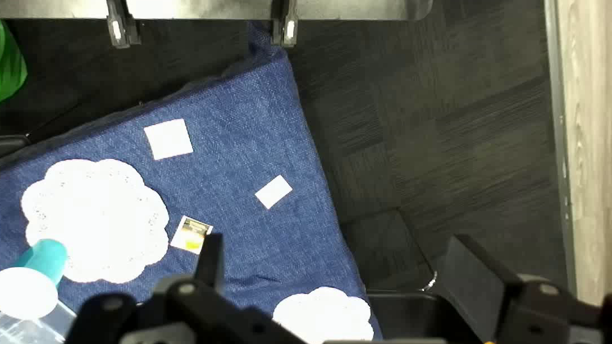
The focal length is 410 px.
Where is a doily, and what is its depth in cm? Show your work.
Position in the image: (91, 208)
Edge pixels: (28, 221), (167, 221)
Apparent span = 167 − 28 = 139 px
Real span ≈ 23.4 cm
Depth = focal length × real span ÷ apparent span = 410 × 23.4 ÷ 139 = 69.0 cm
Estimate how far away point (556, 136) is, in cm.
169.1
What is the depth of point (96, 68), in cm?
131.4
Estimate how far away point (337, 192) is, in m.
1.665
